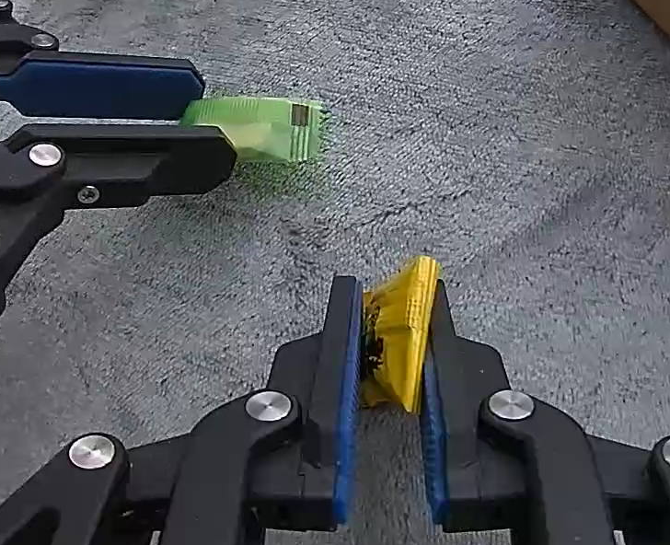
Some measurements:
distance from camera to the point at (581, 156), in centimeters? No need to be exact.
14 centimeters.
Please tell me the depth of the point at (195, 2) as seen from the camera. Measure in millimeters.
186 millimeters.
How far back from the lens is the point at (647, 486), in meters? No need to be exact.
0.07 meters.
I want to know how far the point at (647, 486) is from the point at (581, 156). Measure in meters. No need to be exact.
0.09 meters.
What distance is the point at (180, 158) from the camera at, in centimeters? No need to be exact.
13 centimeters.
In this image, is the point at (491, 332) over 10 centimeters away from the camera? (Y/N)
Y.
